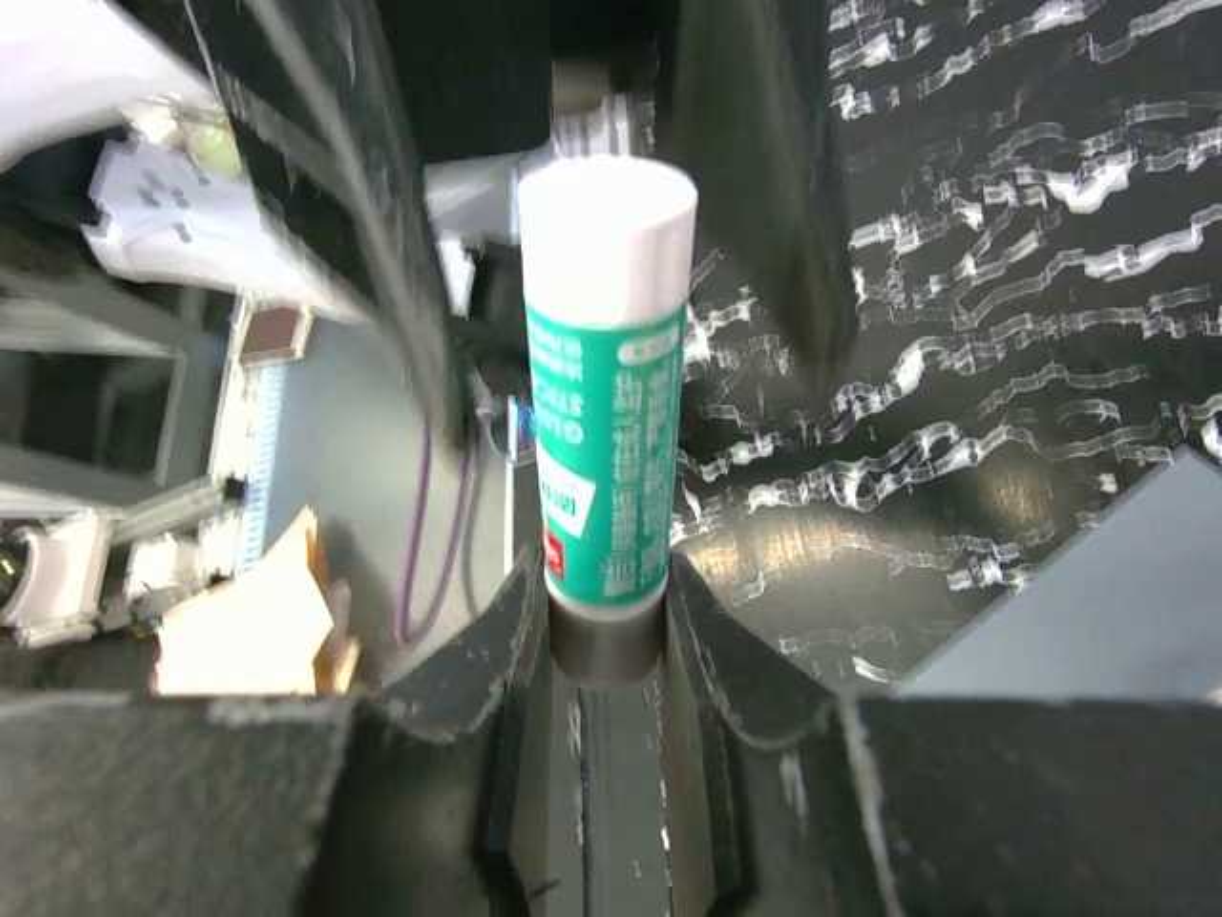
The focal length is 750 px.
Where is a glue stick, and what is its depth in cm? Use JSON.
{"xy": [604, 220], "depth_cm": 7.4}
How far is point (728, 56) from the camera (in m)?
0.12
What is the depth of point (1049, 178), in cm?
43.1
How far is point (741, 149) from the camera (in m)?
0.12
